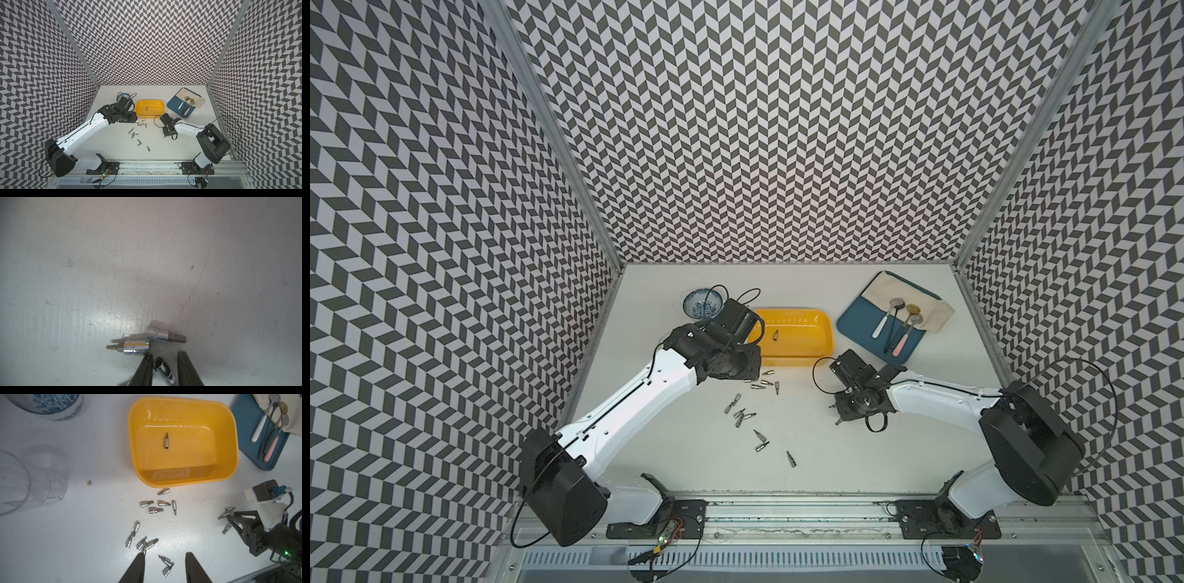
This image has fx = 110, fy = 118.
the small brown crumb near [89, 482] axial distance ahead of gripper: 16.0 cm
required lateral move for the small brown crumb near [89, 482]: Left
